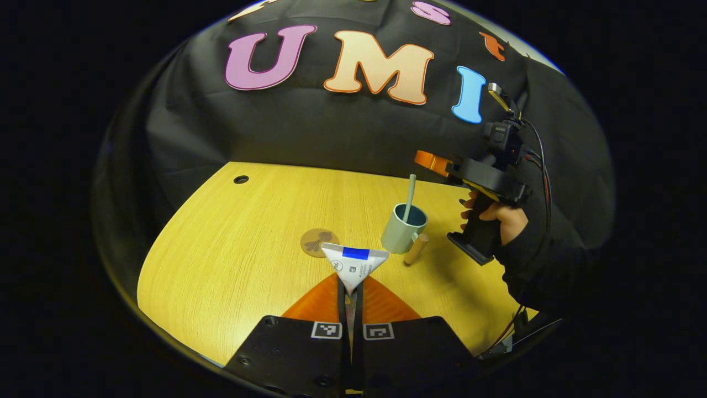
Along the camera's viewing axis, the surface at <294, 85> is 41.3 cm out.
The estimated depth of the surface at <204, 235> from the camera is 30.5 cm.
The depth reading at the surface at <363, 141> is 58.7 cm.
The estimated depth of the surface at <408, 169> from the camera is 68.3 cm.
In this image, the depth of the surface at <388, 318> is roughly 7.6 cm.
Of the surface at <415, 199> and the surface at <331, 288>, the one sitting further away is the surface at <415, 199>.
